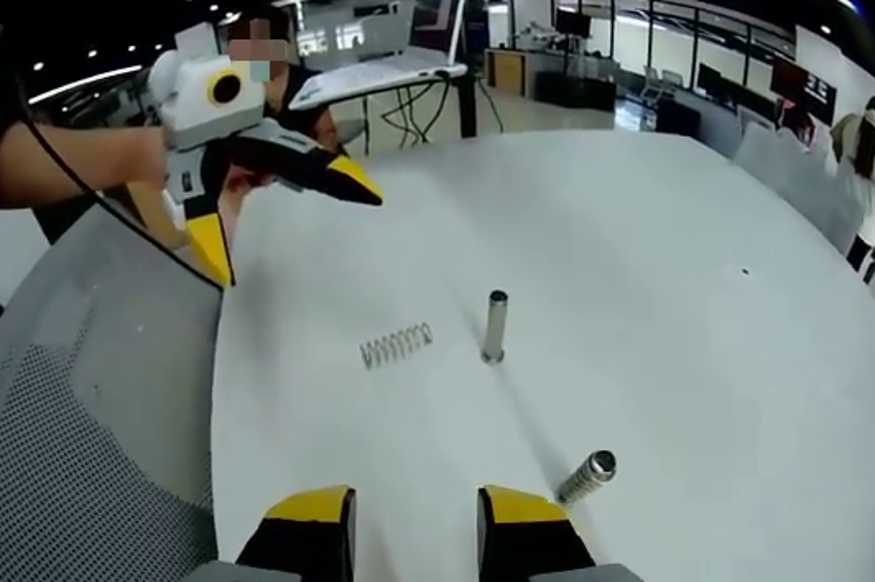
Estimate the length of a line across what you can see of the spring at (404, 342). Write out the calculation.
Physical size ≈ 5.5 cm
Edge pixels: (362, 357), (431, 333)
Size in pixels = sqrt((431 - 362)^2 + (357 - 333)^2) = 73 px
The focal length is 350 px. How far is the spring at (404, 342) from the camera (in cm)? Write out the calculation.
Depth = focal length * physical size / size in pixels = 350 * 5.5 / 73 = 26.4 cm
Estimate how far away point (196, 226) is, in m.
0.162
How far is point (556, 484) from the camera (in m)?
0.177
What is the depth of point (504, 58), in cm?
361.9
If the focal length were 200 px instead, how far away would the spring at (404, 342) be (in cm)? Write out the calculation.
Depth = focal length * physical size / size in pixels = 200 * 5.5 / 73 = 15.1 cm
